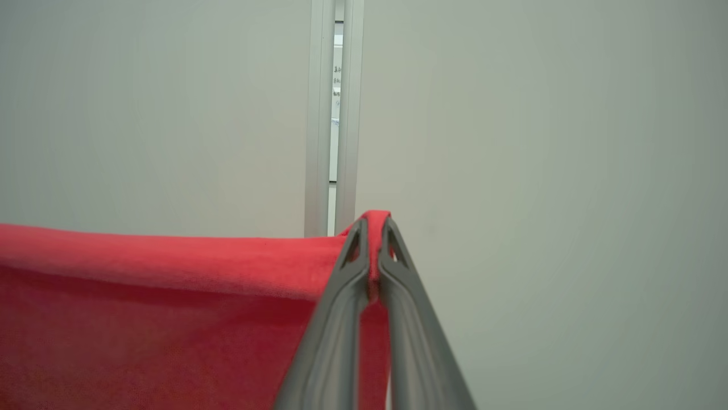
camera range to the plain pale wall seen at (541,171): 47.7 cm.
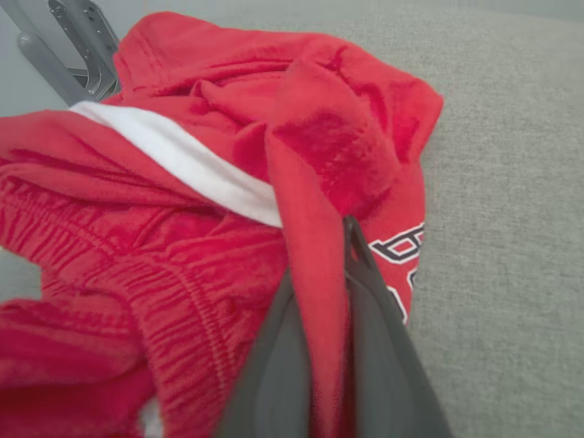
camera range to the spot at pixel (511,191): 12.0 cm.
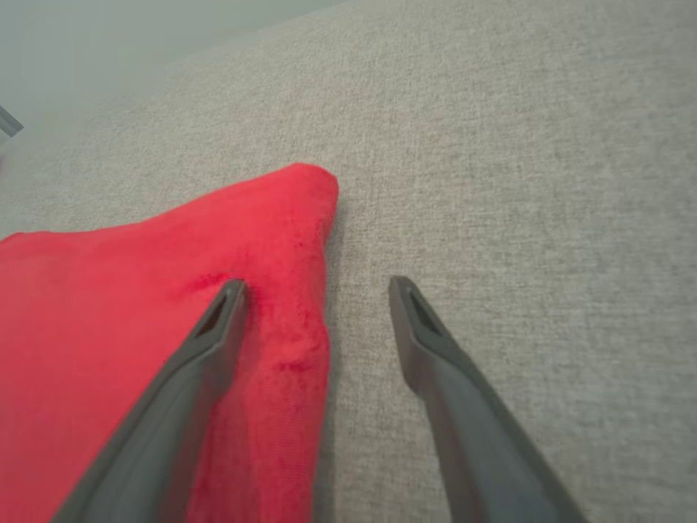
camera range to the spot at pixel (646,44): 14.6 cm.
